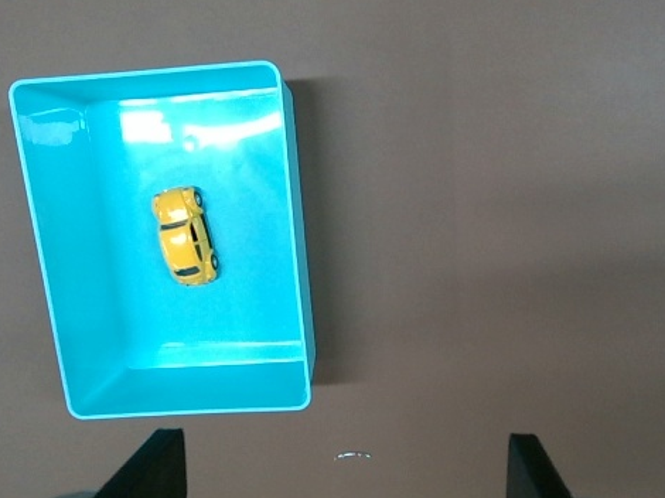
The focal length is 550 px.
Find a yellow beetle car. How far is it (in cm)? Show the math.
Pixel: (190, 258)
Opposite edges: (172, 188), (197, 285)
Apparent span = √((197 - 172)² + (285 - 188)²) = 100 px
Actual span ≈ 10.5 cm
Distance from the camera = focal length × actual span / apparent span = 550 × 10.5 / 100 = 57.8 cm
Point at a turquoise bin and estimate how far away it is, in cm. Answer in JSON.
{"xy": [149, 344], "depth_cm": 62.5}
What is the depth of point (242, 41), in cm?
55.9
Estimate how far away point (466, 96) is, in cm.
56.4
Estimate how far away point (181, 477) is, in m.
0.149
